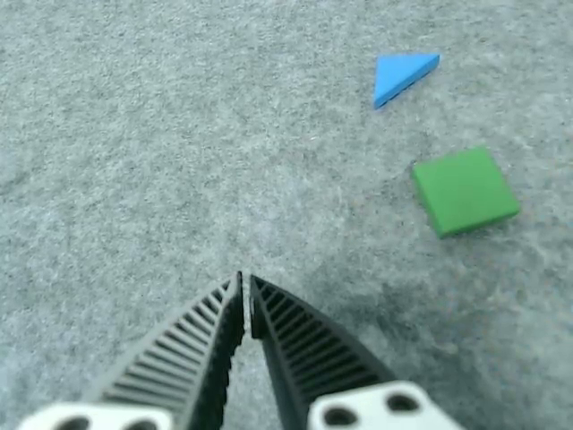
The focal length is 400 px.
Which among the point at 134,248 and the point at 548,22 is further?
the point at 548,22

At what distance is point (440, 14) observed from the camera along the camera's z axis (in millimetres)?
259

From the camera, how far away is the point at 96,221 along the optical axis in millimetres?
225

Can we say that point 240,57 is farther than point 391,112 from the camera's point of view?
Yes

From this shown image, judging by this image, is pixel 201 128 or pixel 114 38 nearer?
pixel 201 128

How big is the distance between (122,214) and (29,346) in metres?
0.08

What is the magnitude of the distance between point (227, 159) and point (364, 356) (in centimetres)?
16.3

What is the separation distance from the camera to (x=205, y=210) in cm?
21.6

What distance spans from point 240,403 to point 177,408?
0.10m

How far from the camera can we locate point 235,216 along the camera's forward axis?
211 millimetres

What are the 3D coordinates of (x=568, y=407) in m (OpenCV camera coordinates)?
(0.102, 0.069, 0.145)

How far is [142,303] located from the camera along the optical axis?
197 mm

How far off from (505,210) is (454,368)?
7.1cm

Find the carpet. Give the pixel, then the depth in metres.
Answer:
(135, 135), 0.254 metres

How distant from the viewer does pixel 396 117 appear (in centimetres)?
22.4

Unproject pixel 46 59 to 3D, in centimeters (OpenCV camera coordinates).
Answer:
(-18.5, -12.0, 31.4)

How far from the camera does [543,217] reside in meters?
0.18

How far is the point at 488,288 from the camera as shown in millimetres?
170
